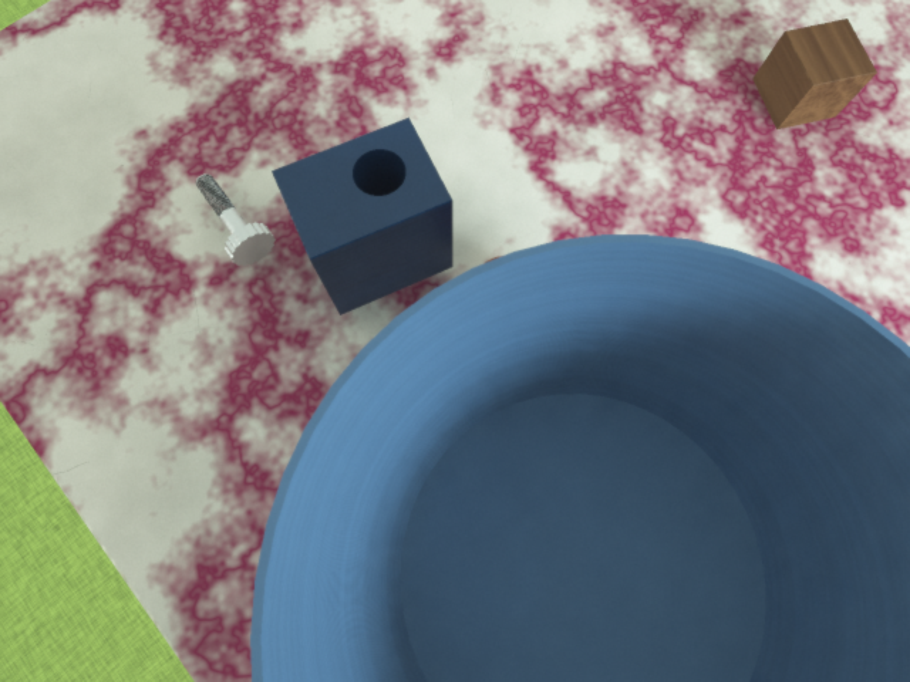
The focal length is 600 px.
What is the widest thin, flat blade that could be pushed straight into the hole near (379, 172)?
approximately 0.9 inches
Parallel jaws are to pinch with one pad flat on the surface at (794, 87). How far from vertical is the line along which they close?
approximately 90°
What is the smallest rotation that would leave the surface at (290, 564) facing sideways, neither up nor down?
approximately 13°
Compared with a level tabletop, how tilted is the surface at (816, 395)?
approximately 75°
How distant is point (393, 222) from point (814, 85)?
approximately 9.0 inches
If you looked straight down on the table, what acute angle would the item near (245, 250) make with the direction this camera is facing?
approximately 38°
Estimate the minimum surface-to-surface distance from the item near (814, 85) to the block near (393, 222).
approximately 7.9 inches
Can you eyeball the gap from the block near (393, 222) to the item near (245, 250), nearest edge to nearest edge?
approximately 0.6 inches
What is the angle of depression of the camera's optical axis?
approximately 73°
